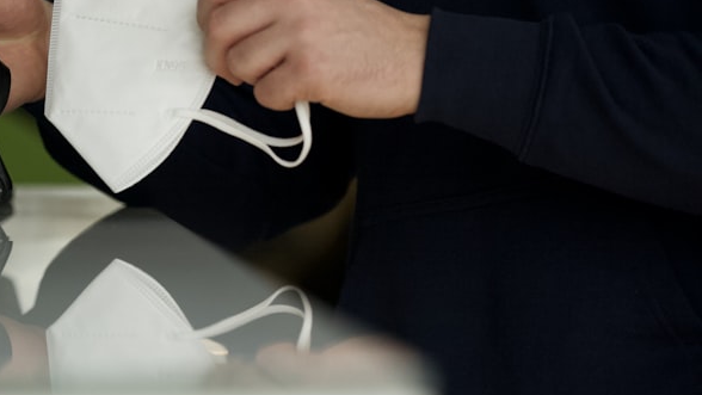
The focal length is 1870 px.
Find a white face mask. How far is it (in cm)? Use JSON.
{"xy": [135, 67], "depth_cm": 113.5}
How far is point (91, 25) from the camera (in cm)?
114.7
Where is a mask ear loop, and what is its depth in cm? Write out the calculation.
Position in the image: (257, 135)
Endpoints: (174, 113), (312, 143)
Size in the image = sqrt((312 - 174)^2 + (143 - 113)^2) = 141 px
Real size: about 8.4 cm
Depth = focal length * real size / size in the image = 1870 * 8.4 / 141 = 111.4 cm
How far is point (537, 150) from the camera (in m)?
1.05
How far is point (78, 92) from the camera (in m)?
1.14
